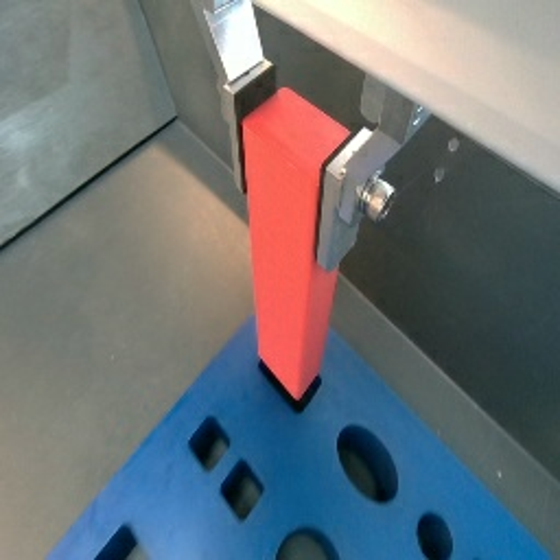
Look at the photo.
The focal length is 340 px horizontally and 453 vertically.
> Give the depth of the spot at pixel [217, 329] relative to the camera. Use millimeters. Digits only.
329
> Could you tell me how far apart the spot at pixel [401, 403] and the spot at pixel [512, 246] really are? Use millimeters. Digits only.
116
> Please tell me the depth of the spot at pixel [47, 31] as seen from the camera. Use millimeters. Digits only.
386
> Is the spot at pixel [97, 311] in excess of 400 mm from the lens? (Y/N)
N
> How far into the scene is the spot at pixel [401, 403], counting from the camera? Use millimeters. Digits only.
250
